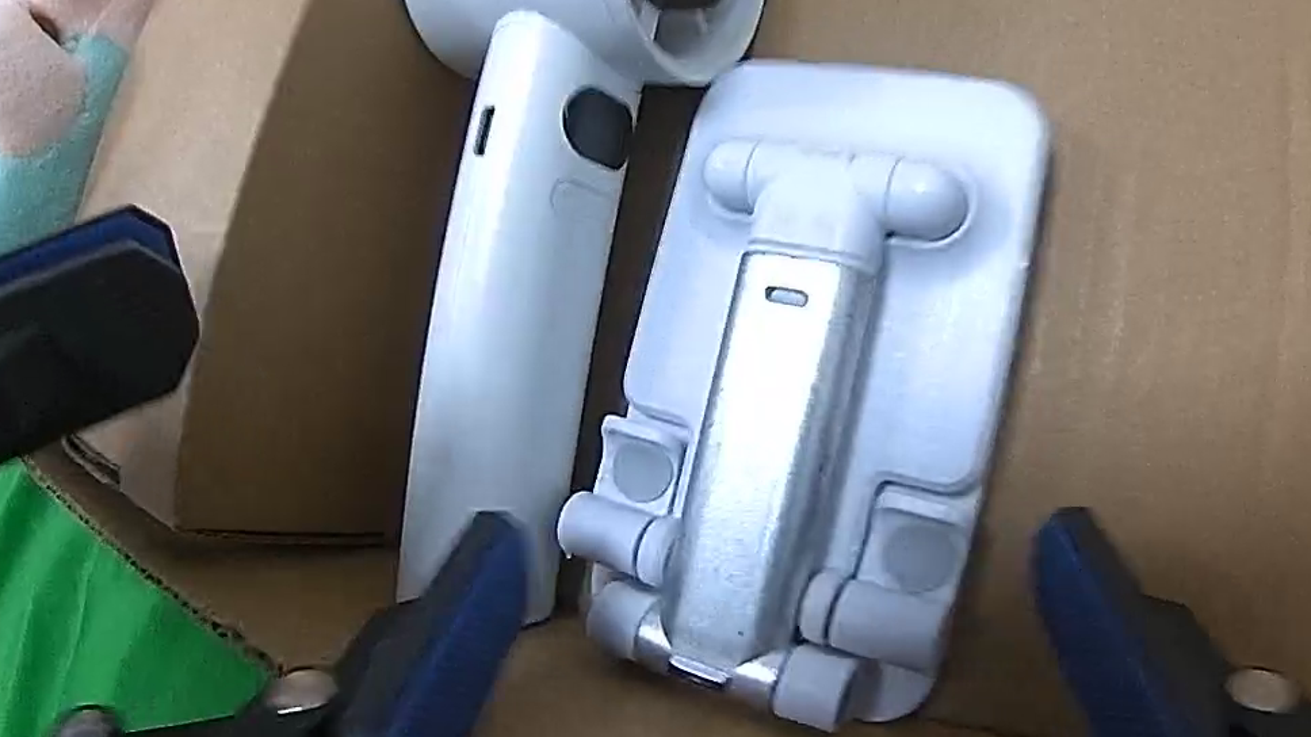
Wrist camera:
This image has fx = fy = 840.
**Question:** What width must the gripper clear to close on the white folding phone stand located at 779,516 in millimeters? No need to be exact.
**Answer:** For the white folding phone stand located at 779,516, the width is 70 mm.

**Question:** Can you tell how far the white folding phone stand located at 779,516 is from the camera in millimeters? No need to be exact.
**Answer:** In this image, the depth of the white folding phone stand located at 779,516 is roughly 137 mm.

